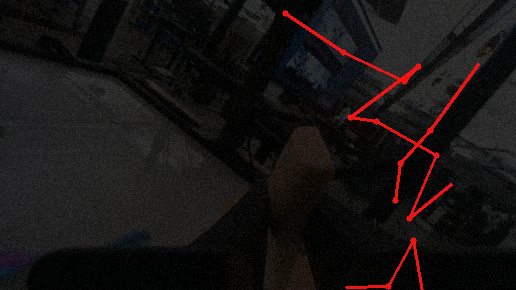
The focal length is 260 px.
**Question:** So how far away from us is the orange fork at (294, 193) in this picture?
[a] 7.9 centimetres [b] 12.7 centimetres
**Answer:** a

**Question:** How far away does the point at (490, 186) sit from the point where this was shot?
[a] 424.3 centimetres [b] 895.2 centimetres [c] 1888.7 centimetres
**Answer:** a

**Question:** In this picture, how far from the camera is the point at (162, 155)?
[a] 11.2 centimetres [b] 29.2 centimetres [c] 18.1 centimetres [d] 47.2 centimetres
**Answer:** d

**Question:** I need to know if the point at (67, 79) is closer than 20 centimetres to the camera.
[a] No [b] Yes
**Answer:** a

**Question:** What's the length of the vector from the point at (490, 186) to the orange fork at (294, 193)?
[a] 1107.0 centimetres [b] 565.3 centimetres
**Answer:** b

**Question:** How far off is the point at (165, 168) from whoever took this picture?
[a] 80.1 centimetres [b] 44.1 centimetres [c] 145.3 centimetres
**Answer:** b

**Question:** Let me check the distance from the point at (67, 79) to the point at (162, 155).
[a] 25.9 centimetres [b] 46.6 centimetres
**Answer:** a

